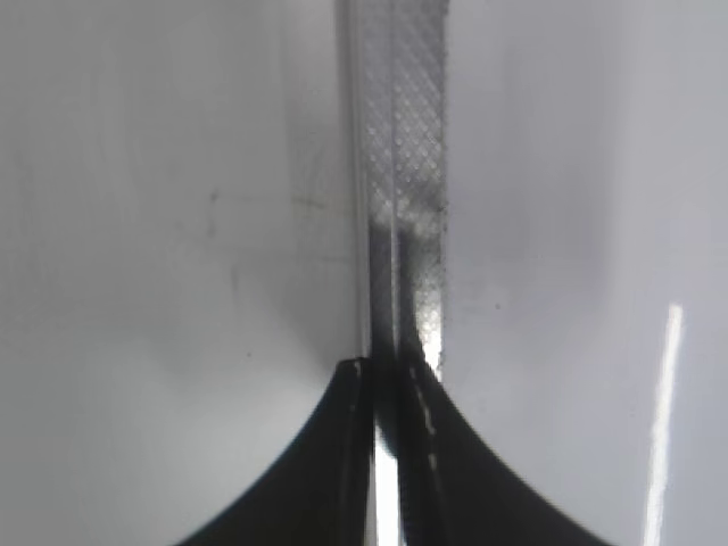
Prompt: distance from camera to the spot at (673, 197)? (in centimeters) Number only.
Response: 12.1

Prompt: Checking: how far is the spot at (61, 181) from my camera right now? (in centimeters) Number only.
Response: 11.2

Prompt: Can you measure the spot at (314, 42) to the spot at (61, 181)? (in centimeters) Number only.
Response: 5.7

